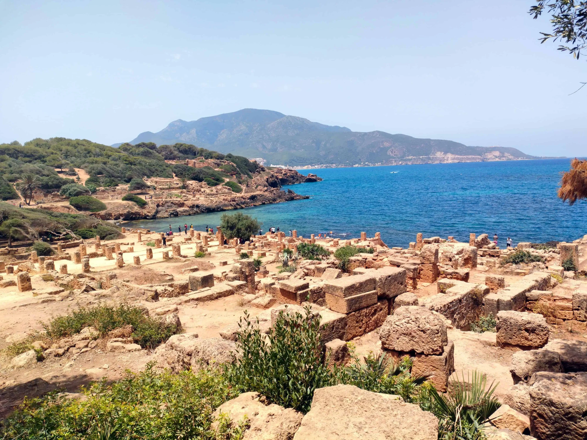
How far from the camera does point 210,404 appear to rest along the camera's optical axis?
13.2 ft

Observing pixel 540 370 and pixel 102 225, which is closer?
pixel 540 370

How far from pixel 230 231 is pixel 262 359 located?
29520 mm

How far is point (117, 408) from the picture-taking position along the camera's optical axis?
12.3 feet

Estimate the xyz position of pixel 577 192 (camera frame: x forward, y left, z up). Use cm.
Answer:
(680, -572, 55)

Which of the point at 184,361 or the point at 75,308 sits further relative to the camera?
the point at 75,308

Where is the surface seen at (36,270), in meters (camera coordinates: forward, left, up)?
(21.31, 16.20, -3.16)

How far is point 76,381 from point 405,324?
623 centimetres

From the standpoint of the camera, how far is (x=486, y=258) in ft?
66.7

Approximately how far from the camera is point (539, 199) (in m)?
63.3

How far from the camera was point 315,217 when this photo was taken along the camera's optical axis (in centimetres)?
5562

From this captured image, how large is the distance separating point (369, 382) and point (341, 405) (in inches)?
43.1

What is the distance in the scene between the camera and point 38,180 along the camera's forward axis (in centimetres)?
5522

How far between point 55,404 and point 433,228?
42581 millimetres

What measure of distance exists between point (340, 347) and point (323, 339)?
1.30ft

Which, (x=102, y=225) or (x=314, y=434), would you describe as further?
(x=102, y=225)

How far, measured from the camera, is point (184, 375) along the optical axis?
15.2ft

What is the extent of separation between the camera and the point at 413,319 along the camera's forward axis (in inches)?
222

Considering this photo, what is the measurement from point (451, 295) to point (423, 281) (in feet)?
14.1

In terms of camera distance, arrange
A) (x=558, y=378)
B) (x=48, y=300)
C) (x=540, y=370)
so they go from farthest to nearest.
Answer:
(x=48, y=300)
(x=540, y=370)
(x=558, y=378)

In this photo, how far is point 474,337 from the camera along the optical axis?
7820 millimetres

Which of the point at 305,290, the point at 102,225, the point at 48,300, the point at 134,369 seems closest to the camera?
the point at 134,369

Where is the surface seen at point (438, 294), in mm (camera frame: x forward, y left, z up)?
(9203, -3959, -2025)
